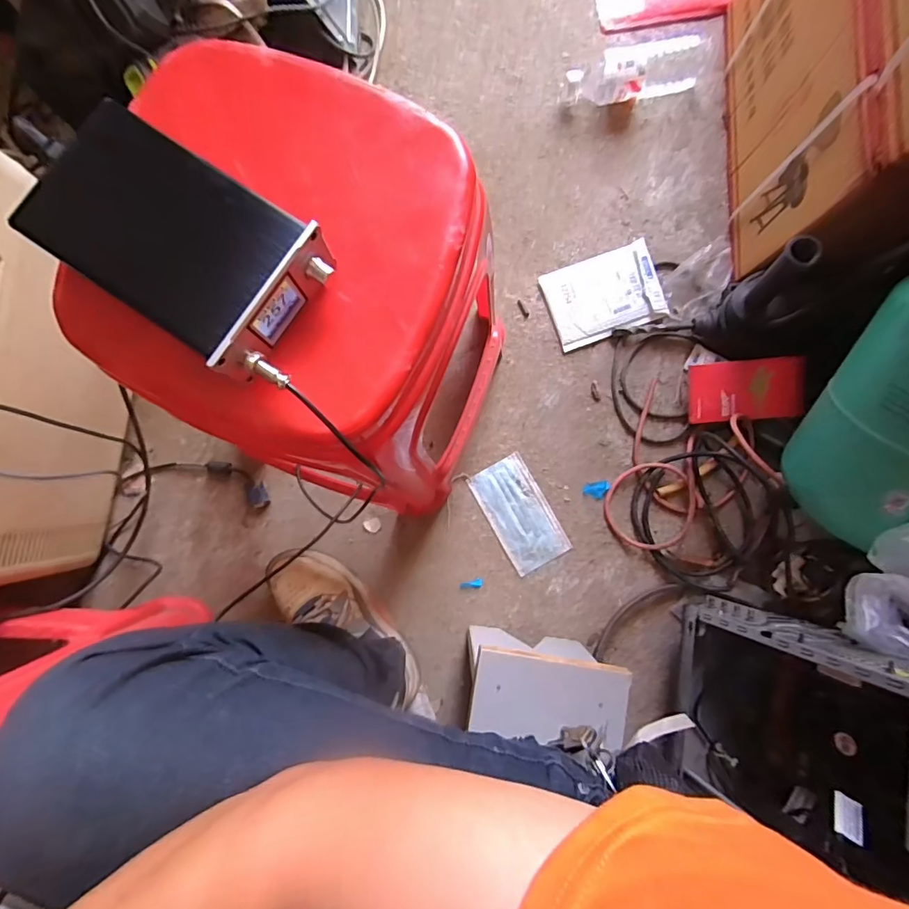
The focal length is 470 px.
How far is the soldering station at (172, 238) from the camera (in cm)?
28.9
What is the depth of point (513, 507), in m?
0.73
